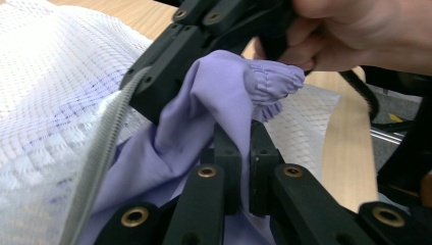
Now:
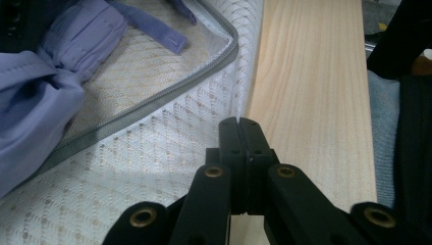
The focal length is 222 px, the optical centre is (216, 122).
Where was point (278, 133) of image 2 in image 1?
out of view
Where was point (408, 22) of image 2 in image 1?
[412, 151]
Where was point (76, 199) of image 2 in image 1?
out of view
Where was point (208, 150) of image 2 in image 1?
on the gripper
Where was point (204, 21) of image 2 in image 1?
hidden
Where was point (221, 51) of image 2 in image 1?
hidden
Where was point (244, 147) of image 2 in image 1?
on the gripper
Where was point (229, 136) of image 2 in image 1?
on the gripper
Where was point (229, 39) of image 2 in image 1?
hidden
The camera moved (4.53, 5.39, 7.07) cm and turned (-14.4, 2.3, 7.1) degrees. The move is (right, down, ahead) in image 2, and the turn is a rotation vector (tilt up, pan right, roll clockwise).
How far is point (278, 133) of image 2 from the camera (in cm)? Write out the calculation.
In image 1: out of view, so can't triangulate
Depth by eye ≈ 12.2 cm
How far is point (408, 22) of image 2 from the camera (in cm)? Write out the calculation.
In image 1: (412, 151)
Lens distortion: small
With the camera's turn undone = (412, 151) rotated by (14.4, -2.3, -7.1) degrees = (398, 72)
Disparity in y = 72 - 22 = 50 px
Pixels from centre = 72 - 122 = -50 px
Depth = (focal length * move down - pixels from centre * move ahead) / disparity = (222 * 5.39 - (-50) * 7.07) / 50 = (1196.58 - (-353.5)) / 50 = 1550.08 / 50 = 31.0 cm
